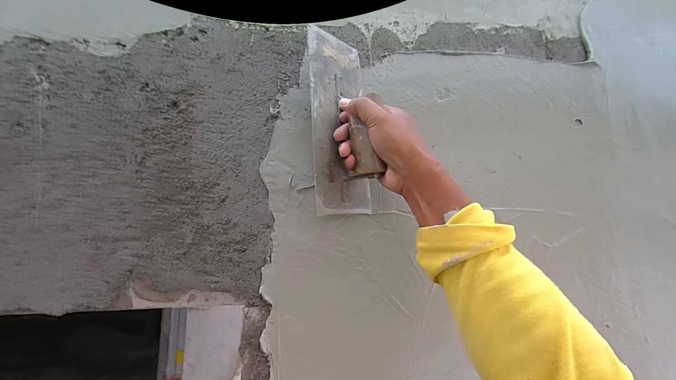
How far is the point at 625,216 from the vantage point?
0.448 m

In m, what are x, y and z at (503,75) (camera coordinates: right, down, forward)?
(0.274, -0.189, 0.471)

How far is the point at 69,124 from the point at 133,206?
6.19 inches

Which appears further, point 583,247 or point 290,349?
point 583,247

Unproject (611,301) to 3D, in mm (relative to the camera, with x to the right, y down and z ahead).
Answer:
(424, 173, 442)

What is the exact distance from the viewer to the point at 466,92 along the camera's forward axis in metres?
0.462

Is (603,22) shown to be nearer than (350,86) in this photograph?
No

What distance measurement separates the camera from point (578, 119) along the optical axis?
46.7 cm

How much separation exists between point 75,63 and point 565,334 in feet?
2.222

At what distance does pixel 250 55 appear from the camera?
450 mm

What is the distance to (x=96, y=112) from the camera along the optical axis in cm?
42.4

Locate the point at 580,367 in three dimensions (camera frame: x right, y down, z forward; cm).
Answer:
(17.3, 12.7, 20.4)

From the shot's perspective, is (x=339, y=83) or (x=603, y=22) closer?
(x=339, y=83)

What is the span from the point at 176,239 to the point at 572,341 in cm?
45.4

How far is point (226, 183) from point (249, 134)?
0.081 metres

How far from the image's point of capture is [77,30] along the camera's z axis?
437 mm

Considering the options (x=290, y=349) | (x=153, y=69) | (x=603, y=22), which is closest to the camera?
(x=290, y=349)

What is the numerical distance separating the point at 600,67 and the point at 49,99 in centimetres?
86.8

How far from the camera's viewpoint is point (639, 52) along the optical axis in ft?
1.578

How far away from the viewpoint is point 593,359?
0.205 m

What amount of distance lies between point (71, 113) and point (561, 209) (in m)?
0.758

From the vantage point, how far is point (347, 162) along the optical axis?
14.52 inches

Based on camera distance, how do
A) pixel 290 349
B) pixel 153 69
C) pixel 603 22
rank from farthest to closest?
1. pixel 603 22
2. pixel 153 69
3. pixel 290 349
